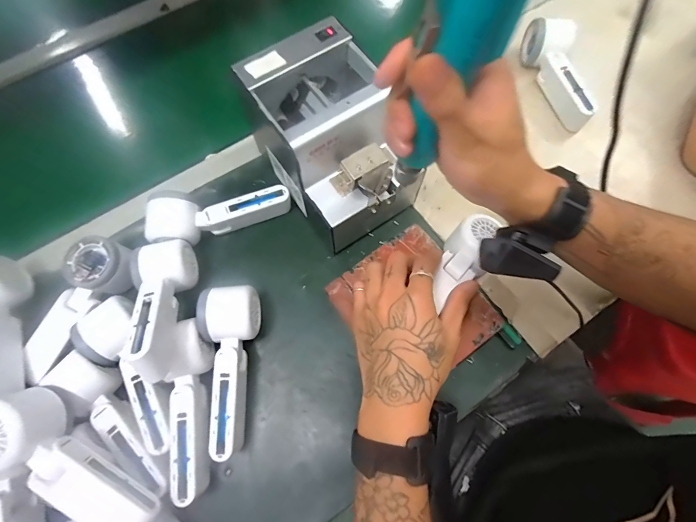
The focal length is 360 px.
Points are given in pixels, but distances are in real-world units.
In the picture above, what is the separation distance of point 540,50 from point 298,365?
519 millimetres

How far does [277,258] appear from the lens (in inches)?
16.95

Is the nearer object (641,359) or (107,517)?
(107,517)

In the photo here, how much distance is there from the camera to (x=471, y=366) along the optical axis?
388 mm

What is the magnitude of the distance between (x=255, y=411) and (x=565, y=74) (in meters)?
0.569

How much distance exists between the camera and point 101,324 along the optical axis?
0.362m

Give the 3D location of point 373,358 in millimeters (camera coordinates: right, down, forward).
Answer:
(22, 84, 307)

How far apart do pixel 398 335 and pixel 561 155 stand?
14.61 inches

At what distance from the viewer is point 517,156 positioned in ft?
0.801

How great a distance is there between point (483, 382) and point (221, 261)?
32.9 cm

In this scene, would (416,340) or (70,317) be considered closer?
(416,340)

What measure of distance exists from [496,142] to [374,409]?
22.3 cm

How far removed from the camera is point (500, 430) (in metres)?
0.474

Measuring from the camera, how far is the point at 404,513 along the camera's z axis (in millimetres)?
266

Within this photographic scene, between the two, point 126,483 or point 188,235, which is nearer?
point 126,483

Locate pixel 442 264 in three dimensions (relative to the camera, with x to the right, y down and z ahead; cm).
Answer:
(9.7, 0.4, 36.4)

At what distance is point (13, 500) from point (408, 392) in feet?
1.180

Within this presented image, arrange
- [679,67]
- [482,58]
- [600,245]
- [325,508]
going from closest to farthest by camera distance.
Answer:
[482,58], [600,245], [325,508], [679,67]

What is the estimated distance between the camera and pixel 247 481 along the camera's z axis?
0.358m

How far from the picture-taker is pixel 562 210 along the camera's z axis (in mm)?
272

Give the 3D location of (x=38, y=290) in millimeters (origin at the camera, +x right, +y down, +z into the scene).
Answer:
(-354, 33, 408)

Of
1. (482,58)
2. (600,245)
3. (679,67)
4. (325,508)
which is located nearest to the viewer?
(482,58)

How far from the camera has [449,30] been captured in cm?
18.4
